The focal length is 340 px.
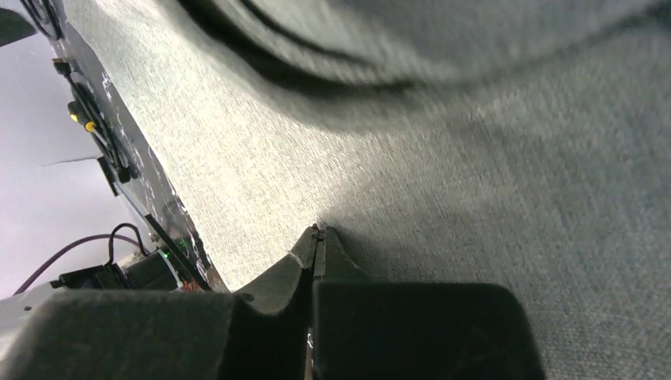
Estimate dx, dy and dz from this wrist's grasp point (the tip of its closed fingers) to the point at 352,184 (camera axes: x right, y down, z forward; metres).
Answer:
(0.013, -0.021, -0.031)

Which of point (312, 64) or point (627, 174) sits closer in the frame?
point (627, 174)

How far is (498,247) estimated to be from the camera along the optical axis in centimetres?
8.6

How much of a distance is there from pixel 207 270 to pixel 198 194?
7.58 inches

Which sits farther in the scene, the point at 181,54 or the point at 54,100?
the point at 54,100

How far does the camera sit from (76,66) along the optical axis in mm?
427

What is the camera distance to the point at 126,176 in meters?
0.491

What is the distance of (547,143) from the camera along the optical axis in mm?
68

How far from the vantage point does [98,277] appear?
43.1 cm

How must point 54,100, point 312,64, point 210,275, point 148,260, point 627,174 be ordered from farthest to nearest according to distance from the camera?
point 54,100, point 148,260, point 210,275, point 312,64, point 627,174

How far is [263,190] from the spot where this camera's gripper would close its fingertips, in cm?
4.1

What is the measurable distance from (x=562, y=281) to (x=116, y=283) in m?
0.505

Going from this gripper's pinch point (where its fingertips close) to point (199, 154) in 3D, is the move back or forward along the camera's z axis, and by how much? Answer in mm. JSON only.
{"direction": "forward", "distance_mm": 59}

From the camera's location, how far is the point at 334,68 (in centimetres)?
10.0

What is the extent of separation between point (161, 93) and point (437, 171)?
0.190 meters

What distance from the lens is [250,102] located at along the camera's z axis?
145 millimetres

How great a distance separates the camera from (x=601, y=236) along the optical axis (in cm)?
6.8

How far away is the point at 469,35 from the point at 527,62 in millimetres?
12

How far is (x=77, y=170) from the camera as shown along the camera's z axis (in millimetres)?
610

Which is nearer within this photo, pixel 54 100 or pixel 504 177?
pixel 504 177

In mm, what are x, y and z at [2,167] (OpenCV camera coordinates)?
(-522, -41, 532)

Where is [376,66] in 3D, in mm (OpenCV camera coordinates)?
(10, -33, 88)

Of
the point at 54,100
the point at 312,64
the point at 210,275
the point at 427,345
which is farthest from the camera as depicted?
the point at 54,100

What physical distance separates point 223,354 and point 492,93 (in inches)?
2.68

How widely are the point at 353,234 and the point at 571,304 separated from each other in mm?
71

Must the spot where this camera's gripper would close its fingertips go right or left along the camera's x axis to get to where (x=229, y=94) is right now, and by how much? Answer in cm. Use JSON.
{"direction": "left", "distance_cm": 4.1}

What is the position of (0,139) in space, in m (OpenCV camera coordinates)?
(-0.508, -0.082, 0.515)
